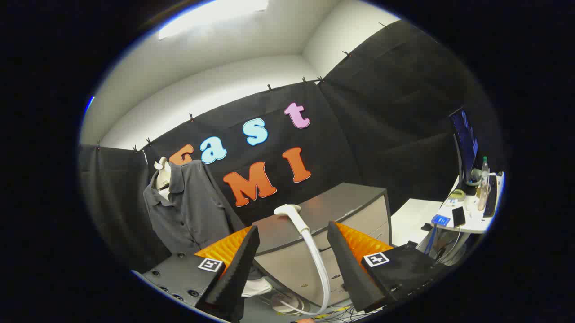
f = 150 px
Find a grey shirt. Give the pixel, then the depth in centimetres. (193, 211), 45.8 cm
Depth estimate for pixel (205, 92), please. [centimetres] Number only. 140.1
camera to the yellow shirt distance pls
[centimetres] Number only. no yellow shirt in view
